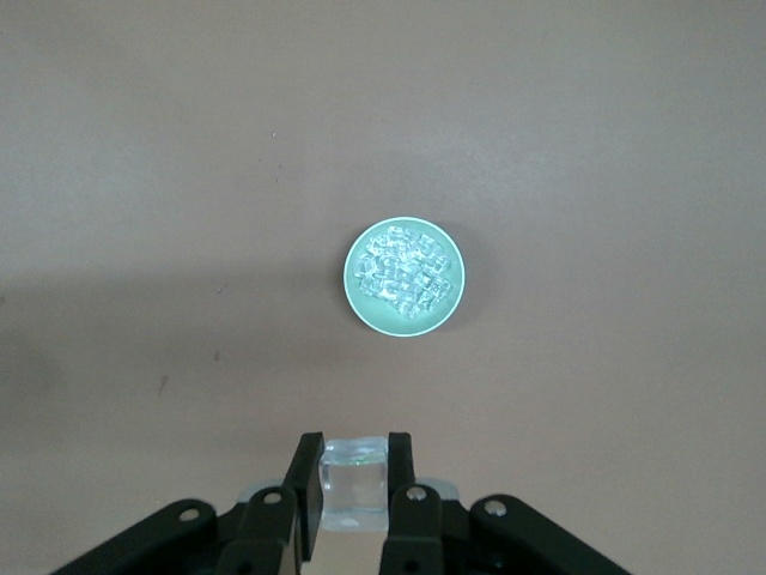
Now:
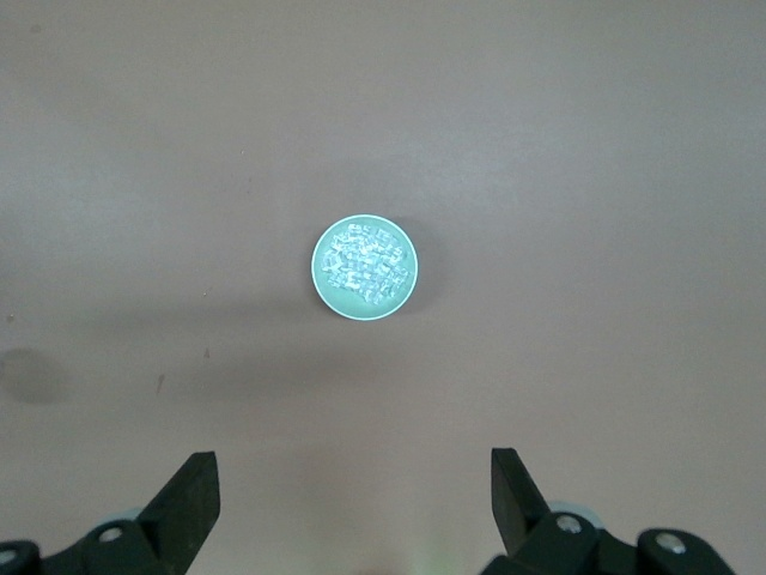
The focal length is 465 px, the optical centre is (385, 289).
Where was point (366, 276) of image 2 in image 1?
[404, 286]
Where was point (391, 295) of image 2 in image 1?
[430, 309]
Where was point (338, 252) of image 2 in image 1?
[374, 256]
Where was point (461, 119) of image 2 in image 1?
[526, 116]
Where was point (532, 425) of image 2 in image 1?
[570, 464]
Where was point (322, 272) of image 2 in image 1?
[354, 278]
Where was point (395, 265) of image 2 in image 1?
[437, 276]
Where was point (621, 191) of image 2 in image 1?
[699, 212]
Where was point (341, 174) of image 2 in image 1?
[384, 168]
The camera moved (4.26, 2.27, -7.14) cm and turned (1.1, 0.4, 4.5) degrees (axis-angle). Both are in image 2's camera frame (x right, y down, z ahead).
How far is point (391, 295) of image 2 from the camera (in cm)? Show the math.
In image 1: (430, 309)
Lens distortion: small
Corrected for the turn = (430, 309) rotated by (-1.1, -0.4, -4.5) degrees = (429, 314)
Parallax in x = 429 - 391 = 38 px
Pixels from centre = 429 - 385 = 44 px
Depth = (focal length * move right - pixels from centre * move ahead) / parallax = (465 * 4.26 - 44 * (-7.14)) / 38 = (1980.9 - (-314.16)) / 38 = 2295.06 / 38 = 60.4 cm
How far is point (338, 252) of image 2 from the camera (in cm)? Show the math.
In image 1: (374, 256)
Lens distortion: small
Corrected for the turn = (374, 256) rotated by (-1.1, -0.4, -4.5) degrees = (369, 266)
Parallax in x = 369 - 338 = 31 px
Pixels from centre = 369 - 385 = -16 px
Depth = (focal length * move right - pixels from centre * move ahead) / parallax = (465 * 4.26 - (-16) * (-7.14)) / 31 = (1980.9 - 114.24) / 31 = 1866.66 / 31 = 60.2 cm
